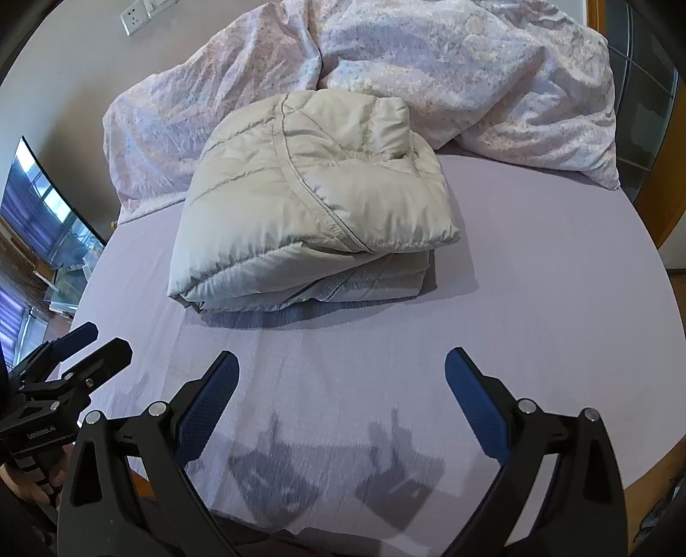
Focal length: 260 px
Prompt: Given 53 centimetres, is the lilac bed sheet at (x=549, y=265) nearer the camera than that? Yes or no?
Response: Yes.

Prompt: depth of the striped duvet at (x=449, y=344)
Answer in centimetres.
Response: Not in this picture.

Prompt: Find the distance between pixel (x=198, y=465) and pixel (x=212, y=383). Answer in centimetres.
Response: 21.9

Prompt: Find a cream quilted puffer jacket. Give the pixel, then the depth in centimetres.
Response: (x=308, y=200), 20.1 centimetres

